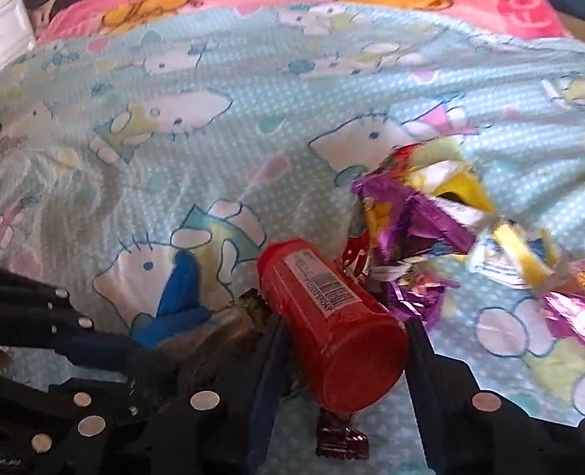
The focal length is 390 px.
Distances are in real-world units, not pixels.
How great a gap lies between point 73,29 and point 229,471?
30.97 inches

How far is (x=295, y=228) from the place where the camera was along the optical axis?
8.58 inches

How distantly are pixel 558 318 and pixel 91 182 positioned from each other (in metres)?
0.328

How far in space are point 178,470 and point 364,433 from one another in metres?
0.102

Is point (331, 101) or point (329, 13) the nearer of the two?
point (331, 101)

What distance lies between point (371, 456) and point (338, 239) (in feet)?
0.379

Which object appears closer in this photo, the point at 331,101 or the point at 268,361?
the point at 268,361

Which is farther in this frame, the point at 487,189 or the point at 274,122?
the point at 274,122

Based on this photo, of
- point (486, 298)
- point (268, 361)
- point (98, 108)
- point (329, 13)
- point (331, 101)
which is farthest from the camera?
point (329, 13)

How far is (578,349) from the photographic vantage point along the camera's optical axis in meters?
0.144

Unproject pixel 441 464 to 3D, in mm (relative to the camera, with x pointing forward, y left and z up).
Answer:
(64, -29, -46)

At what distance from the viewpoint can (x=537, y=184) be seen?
0.689 ft

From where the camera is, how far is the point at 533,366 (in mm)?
146

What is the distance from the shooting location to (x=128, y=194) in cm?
26.7

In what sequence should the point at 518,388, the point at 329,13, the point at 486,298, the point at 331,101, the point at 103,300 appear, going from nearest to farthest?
the point at 518,388 → the point at 486,298 → the point at 103,300 → the point at 331,101 → the point at 329,13

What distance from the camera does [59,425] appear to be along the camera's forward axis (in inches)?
4.12

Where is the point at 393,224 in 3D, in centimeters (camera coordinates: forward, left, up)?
(15.8, -4.3, 0.6)

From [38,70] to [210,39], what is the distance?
0.983 ft

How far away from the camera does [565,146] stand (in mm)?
227

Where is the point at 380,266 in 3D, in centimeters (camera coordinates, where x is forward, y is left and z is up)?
(15.8, -3.6, -1.2)

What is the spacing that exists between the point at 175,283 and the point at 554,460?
162 mm

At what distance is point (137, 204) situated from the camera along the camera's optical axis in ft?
0.844

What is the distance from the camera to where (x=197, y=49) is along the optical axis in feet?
1.315
